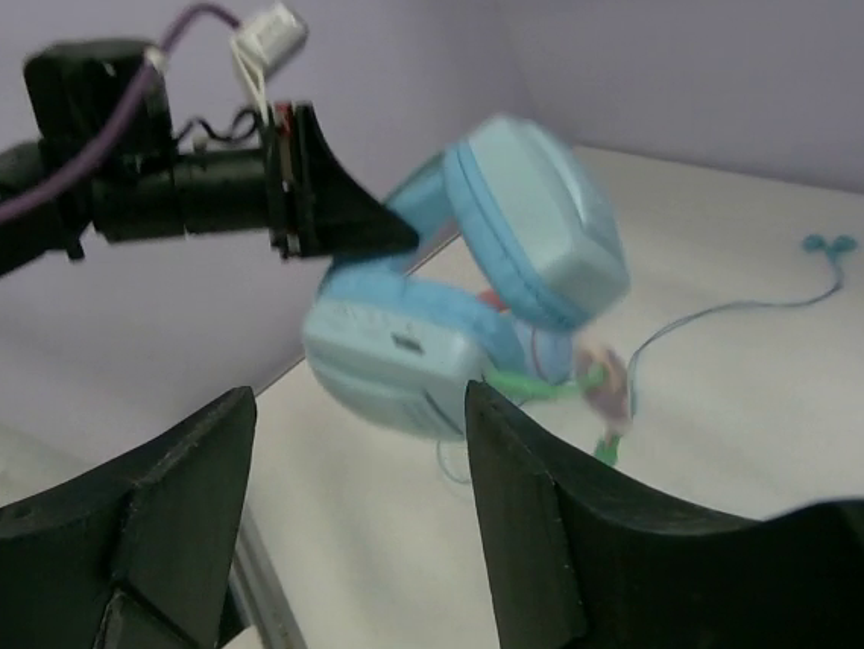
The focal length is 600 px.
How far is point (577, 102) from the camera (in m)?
0.868
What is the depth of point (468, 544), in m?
0.525
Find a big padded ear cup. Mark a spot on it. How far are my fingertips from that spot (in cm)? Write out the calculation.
Where the fingertips would meet: pixel (359, 395), depth ≈ 14.9 cm
Big padded ear cup: pixel (494, 245), depth ≈ 25.6 cm
Forward = object depth − fingertip depth = 25.6 − 14.9 = 10.7 cm
Right of the fingertips ≈ 5.3 cm
Down from the fingertips ≈ -5.0 cm
Distance = √(forward² + right² + down²) = √(10.7² + 5.3² + (-5.0)²) = 12.9 cm
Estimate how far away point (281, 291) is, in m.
0.882
